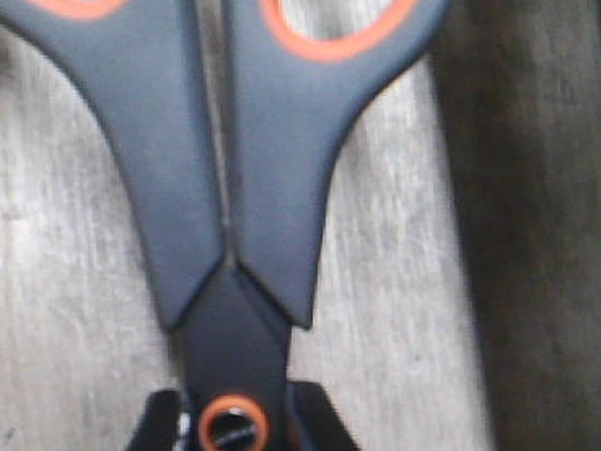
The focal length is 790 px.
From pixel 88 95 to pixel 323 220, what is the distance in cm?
3.6

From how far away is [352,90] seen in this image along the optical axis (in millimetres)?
108

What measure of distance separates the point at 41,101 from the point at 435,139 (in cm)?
8.2

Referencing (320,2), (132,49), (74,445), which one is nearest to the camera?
(132,49)

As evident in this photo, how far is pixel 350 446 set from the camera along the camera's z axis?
3.71 inches

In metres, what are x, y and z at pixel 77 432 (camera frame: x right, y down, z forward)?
(-0.043, 0.040, 0.149)

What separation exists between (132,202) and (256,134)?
1.9 cm

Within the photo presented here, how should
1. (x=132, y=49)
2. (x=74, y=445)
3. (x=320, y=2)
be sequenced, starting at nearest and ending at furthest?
(x=132, y=49), (x=74, y=445), (x=320, y=2)

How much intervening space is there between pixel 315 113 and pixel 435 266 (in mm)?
73

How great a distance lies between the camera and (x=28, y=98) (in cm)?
15.3

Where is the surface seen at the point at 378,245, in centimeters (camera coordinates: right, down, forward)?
(1.6, 0.4, 16.8)

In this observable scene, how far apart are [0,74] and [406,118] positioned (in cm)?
8.3

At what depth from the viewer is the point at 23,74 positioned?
0.503 ft

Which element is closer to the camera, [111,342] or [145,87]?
[145,87]

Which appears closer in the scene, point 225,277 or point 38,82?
point 225,277

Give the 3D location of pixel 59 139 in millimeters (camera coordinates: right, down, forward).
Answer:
(-48, -17, 154)

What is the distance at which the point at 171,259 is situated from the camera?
106 mm

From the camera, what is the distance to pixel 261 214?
0.108 metres

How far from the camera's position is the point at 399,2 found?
10.9 centimetres

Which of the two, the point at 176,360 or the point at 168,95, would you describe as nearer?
the point at 168,95

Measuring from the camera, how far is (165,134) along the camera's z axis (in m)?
0.104

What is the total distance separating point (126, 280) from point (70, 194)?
2.0cm

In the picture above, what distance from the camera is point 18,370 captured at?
0.147 m
